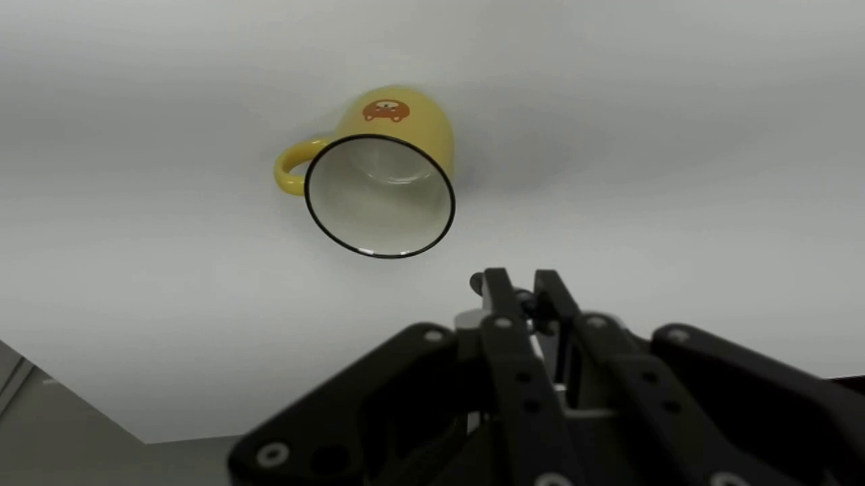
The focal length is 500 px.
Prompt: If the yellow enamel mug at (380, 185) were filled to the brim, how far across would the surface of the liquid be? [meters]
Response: 0.087

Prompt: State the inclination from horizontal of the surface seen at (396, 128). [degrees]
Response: 86

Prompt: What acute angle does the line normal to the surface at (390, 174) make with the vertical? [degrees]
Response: 5

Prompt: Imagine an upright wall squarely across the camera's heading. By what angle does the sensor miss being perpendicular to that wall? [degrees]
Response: 42

